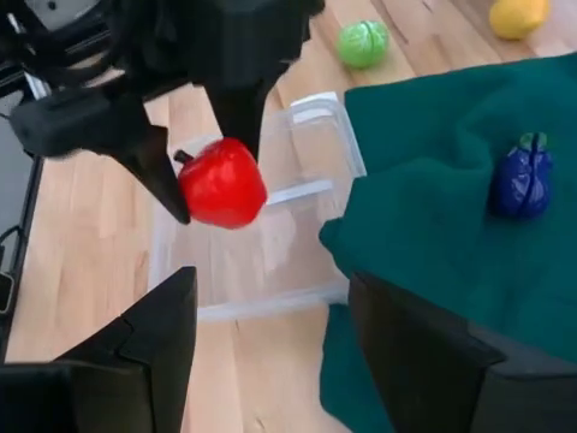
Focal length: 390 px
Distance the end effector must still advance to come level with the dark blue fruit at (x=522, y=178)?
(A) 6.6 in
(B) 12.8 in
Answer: A
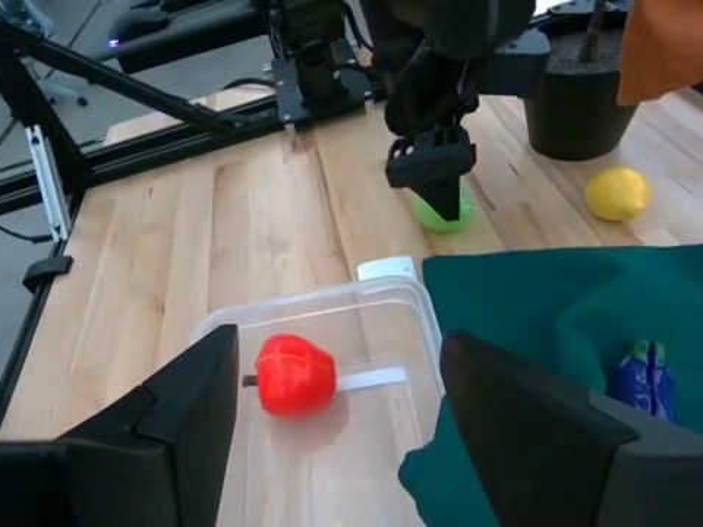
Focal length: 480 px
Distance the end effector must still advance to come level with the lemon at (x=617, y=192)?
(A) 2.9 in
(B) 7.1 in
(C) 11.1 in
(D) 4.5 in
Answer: C
